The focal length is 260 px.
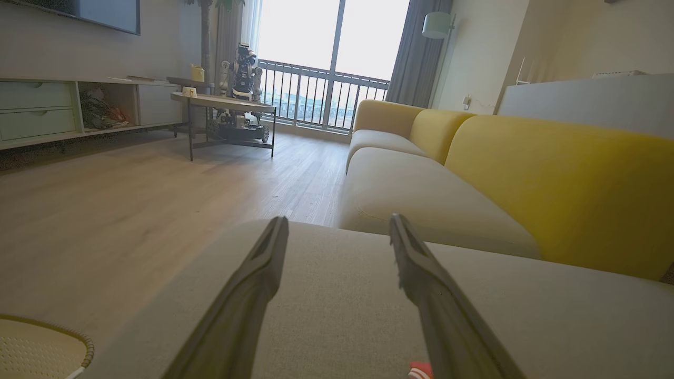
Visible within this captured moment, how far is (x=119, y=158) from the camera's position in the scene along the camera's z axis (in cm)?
176.7

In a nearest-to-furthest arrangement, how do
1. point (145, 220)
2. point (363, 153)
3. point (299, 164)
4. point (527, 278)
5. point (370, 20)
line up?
point (527, 278)
point (145, 220)
point (363, 153)
point (299, 164)
point (370, 20)

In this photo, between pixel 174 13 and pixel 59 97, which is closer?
pixel 59 97

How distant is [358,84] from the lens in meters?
3.490

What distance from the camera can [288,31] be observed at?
134.09 inches

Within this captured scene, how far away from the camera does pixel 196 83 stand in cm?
246.4

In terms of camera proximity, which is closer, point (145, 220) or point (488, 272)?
point (488, 272)

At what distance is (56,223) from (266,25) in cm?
333.1

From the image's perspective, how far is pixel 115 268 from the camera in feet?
2.692

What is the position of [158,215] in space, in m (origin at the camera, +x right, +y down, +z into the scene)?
(-0.812, 0.155, 1.155)

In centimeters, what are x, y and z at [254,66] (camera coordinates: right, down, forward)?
(-89.9, -126.0, 280.0)

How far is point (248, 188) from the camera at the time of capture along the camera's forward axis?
1.587 metres

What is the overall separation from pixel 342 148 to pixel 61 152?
2.373 m

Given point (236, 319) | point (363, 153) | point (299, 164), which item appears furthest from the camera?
point (299, 164)

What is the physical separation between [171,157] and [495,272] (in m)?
2.193

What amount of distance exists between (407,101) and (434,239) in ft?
9.882

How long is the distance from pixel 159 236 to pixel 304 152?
1700 millimetres

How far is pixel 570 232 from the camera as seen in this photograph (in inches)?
26.28

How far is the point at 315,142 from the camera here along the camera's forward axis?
3174 mm

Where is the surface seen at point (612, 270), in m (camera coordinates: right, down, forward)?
(0.731, 0.238, 0.638)

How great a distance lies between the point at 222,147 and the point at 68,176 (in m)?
1.174

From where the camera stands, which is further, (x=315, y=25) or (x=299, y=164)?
(x=315, y=25)

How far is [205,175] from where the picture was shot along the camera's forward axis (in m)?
1.693
